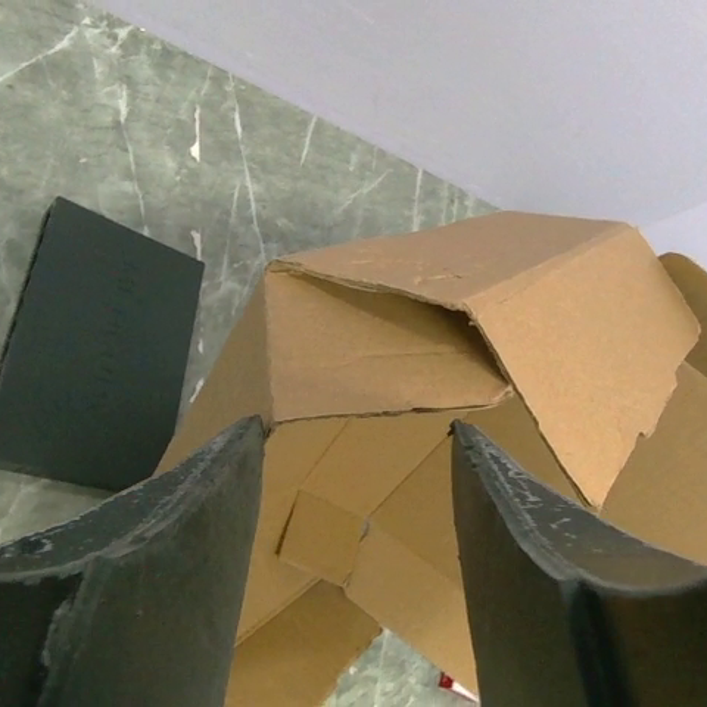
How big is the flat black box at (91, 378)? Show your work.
Physical size ≈ 15.9 cm
Opposite edges: (60, 480), (137, 232)
Size in pixels = √((137 − 60)² + (480 − 232)²) = 260 px
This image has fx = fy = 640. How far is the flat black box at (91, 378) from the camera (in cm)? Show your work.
Depth = focal length × physical size / size in pixels = 640 × 15.9 / 260 = 39.1 cm
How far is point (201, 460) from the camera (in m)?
0.114
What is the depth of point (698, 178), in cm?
79.7
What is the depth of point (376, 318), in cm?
18.7
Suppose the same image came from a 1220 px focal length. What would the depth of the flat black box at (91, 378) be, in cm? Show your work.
Depth = focal length × physical size / size in pixels = 1220 × 15.9 / 260 = 74.6 cm
